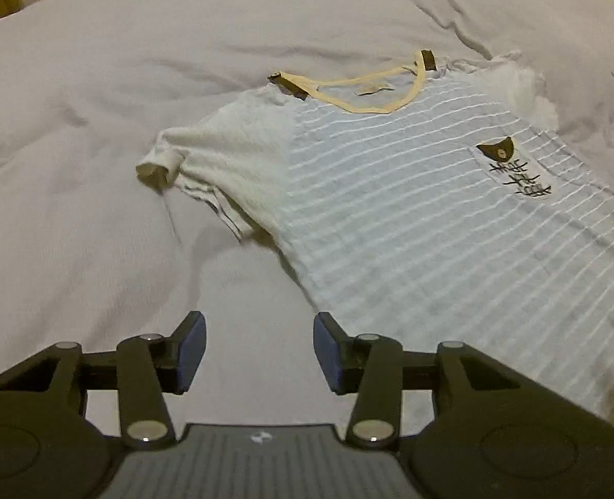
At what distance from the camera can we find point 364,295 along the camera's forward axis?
1.058ft

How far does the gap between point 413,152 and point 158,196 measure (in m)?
0.293

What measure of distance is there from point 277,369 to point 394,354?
0.673 feet

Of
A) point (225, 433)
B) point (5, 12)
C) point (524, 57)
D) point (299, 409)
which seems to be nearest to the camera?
point (225, 433)

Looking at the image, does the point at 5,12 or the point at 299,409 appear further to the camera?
the point at 5,12

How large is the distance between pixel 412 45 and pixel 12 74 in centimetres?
73.7

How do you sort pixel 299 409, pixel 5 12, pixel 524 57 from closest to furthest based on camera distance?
pixel 299 409, pixel 524 57, pixel 5 12

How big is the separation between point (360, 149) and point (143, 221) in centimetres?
25.2

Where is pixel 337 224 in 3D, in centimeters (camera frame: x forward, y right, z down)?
(36.6, 2.9, -2.3)

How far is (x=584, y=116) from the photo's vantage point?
50.8cm

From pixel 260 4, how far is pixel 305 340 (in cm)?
66.2

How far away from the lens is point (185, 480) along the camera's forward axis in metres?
0.050

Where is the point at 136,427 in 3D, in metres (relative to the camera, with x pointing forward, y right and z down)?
(0.062, -0.031, 0.034)

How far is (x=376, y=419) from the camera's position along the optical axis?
0.227 feet

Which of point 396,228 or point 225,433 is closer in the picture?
point 225,433

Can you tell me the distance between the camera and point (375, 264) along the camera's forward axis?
0.342 meters

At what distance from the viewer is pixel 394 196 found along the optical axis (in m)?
0.393

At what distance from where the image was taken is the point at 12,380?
6.8cm

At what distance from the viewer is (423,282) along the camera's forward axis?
33.2 centimetres

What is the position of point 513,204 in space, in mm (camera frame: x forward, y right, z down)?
(397, 238, -49)

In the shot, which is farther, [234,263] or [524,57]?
[524,57]

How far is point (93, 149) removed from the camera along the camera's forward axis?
0.411m

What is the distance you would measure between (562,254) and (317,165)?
29.1 centimetres
